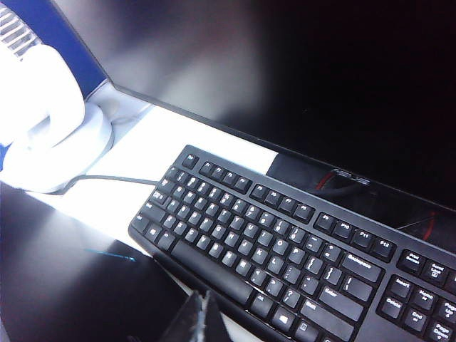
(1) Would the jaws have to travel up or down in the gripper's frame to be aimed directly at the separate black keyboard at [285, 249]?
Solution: down
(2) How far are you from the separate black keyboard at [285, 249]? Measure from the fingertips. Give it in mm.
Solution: 250
